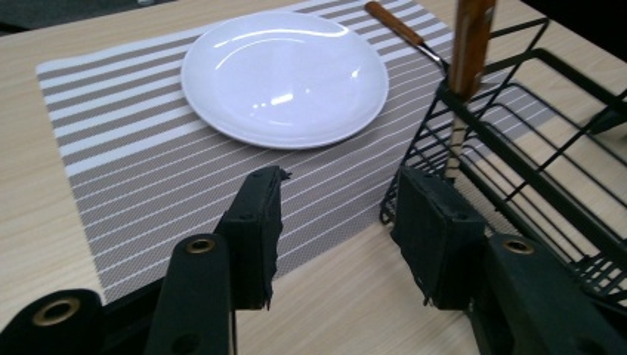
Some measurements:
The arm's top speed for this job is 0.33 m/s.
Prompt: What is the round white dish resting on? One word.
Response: Mat

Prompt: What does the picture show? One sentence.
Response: A black gripper is over a wooden table with a white plate on a striped mat, a wooden-handled utensil beside it, and a black wire basket holding another wooden-handled item.

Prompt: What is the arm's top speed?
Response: 0.33 m/s

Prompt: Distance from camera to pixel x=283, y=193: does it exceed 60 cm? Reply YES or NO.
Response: NO.

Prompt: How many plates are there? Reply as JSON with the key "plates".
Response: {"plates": 1}

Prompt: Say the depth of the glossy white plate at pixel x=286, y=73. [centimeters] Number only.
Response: 33.3

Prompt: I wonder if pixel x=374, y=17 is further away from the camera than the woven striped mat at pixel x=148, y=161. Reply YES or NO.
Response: YES.

